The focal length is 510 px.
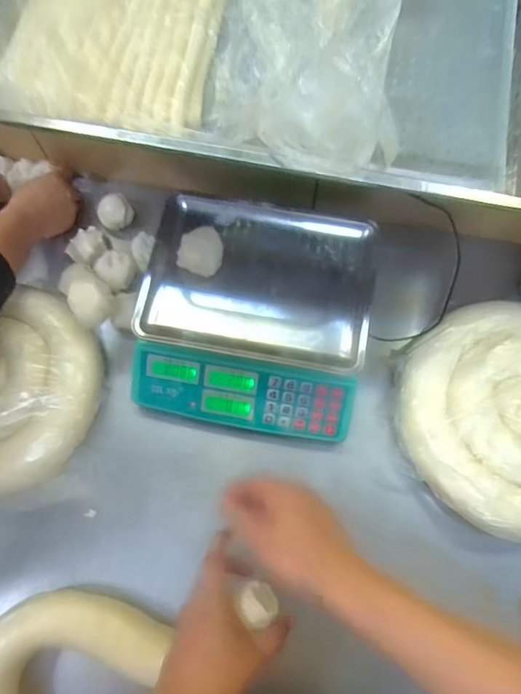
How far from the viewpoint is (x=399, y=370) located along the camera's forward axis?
2.107 feet

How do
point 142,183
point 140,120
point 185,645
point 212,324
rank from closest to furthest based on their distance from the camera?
point 185,645, point 140,120, point 212,324, point 142,183

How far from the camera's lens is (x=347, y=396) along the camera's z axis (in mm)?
610

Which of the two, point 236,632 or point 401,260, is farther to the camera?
point 401,260

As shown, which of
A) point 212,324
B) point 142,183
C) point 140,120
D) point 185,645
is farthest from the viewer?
point 142,183

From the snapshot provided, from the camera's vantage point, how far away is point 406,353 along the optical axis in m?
0.64

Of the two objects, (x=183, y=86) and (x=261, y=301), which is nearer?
(x=183, y=86)

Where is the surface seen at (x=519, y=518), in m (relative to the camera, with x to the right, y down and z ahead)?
(0.291, 0.192, 0.568)

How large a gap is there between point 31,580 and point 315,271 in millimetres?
507

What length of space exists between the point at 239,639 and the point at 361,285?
402mm

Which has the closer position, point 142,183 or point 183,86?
point 183,86

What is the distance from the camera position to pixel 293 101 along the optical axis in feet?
1.58

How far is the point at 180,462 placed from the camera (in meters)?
0.66

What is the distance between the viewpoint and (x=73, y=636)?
52.2 centimetres

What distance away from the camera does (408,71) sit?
22.03 inches

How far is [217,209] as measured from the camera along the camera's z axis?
0.66 m

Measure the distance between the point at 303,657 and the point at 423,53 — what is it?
2.320 ft

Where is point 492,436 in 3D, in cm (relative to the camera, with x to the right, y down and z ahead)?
(27.3, 10.5, 59.3)

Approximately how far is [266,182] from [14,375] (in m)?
0.47

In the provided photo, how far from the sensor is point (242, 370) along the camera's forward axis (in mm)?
616

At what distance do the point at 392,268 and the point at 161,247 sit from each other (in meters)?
0.39

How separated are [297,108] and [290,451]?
40.9cm

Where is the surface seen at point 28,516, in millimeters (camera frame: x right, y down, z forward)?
(-280, 204, 611)
